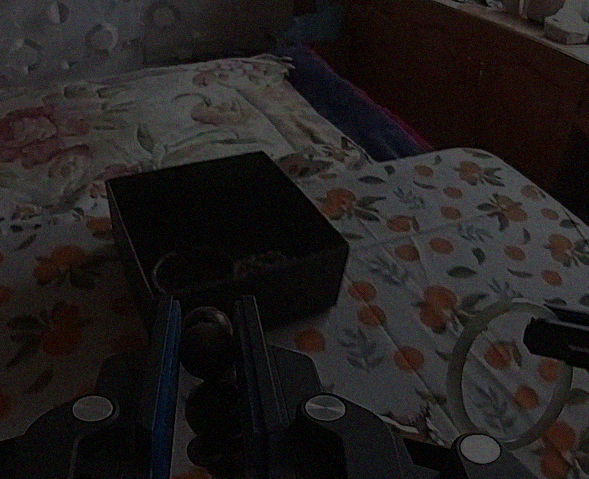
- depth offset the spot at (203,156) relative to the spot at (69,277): 67.7 centimetres
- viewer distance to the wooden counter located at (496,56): 142.7 centimetres
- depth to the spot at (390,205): 45.4 centimetres
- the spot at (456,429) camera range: 27.8 centimetres
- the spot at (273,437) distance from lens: 7.9 centimetres
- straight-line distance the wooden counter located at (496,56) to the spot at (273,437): 160.9 centimetres
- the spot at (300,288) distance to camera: 31.2 centimetres
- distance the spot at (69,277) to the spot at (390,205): 28.1 centimetres
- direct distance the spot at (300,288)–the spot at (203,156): 75.5 centimetres
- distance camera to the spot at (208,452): 11.1 centimetres
